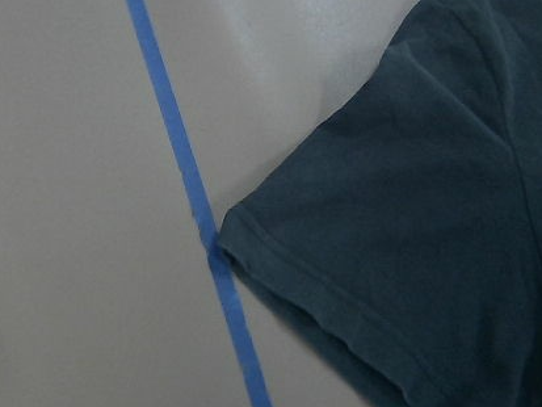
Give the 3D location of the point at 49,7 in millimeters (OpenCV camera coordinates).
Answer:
(-126, -112, 341)

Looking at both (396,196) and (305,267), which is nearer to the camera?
(305,267)

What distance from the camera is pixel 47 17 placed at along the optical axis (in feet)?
1.111

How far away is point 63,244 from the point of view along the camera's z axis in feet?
1.001

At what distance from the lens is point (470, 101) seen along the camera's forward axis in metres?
0.381

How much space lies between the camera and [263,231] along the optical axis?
328 millimetres

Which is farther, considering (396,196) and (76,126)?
(396,196)

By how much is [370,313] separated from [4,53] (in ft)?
0.802

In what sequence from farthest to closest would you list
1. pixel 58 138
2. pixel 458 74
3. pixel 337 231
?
pixel 458 74
pixel 337 231
pixel 58 138

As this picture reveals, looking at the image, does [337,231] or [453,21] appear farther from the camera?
[453,21]

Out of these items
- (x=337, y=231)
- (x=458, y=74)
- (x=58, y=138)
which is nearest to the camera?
(x=58, y=138)

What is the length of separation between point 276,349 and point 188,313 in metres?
0.049

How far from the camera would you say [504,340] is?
34.6 centimetres

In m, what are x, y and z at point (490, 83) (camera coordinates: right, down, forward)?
(0.137, -0.075, 0.387)

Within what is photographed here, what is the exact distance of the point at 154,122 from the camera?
33.6 centimetres

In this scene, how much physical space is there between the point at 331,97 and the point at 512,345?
174 mm

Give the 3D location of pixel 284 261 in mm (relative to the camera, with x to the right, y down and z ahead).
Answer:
(7, 31, 329)

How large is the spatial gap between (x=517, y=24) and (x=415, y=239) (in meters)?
0.176

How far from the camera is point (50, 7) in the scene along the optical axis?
13.41 inches

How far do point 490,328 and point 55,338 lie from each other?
232 millimetres

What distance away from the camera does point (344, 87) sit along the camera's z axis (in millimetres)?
376

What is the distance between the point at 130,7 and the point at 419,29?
0.181m

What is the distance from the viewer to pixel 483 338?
345 mm
